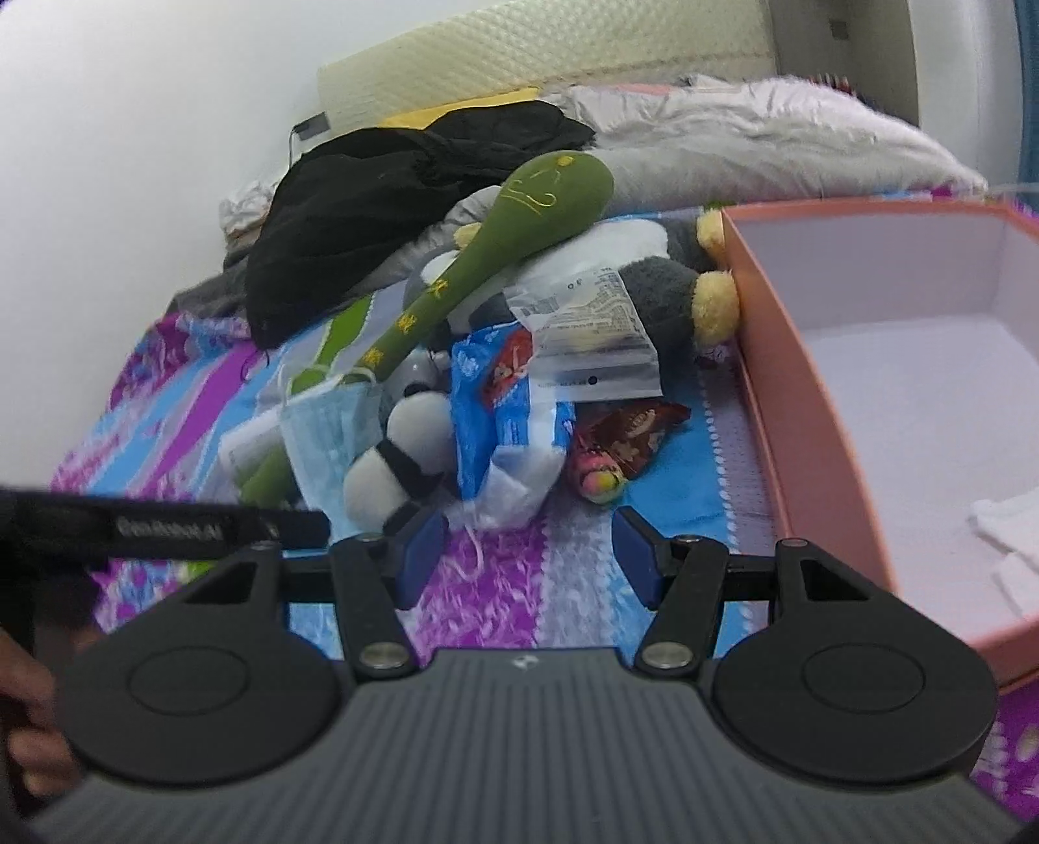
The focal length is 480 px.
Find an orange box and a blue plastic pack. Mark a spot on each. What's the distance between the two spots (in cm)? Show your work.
Orange box: at (889, 335), depth ≈ 33.4 cm
Blue plastic pack: at (513, 443), depth ≈ 26.8 cm
Gap in the image plane ≈ 33.5 cm
Depth gap = 33.4 - 26.8 = 6.6 cm
Straight-line distance = √(gap in the image plane² + depth gap²) = √(33.5² + 6.6²) = 34.1 cm
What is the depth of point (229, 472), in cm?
37.3
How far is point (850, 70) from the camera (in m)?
1.30
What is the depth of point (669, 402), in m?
0.33
